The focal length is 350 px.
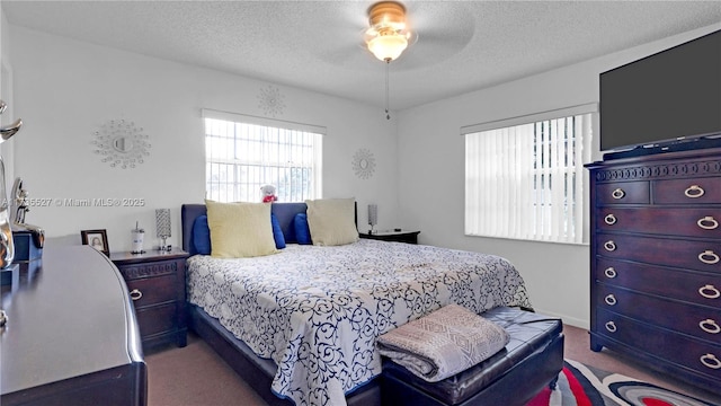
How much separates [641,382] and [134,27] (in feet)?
14.2

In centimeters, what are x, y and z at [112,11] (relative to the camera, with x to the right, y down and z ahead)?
(-169, -130, 239)

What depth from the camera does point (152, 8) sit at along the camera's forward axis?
92.1 inches

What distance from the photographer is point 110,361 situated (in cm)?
46

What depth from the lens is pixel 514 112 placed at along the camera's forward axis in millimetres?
3830

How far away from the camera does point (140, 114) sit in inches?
122

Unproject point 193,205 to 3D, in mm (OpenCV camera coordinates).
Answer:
(-1564, 26, 3281)

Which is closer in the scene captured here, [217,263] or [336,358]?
[336,358]

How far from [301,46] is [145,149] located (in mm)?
1657

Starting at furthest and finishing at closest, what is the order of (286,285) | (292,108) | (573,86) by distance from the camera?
(292,108), (573,86), (286,285)

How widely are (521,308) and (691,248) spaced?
43.2 inches

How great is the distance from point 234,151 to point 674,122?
373cm

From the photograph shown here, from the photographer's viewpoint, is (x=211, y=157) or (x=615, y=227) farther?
(x=211, y=157)

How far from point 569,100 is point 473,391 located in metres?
3.01

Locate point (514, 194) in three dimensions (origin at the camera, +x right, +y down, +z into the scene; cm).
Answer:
(170, -9, 388)

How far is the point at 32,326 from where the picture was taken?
574mm

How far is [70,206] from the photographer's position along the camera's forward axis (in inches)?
110

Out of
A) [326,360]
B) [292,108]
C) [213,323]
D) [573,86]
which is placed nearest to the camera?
[326,360]

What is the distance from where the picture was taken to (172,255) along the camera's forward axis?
2840 millimetres

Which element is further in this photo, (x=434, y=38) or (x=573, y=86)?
(x=573, y=86)

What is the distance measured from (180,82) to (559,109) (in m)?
3.66

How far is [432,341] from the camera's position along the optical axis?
5.22 feet

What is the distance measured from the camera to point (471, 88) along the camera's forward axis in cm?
408
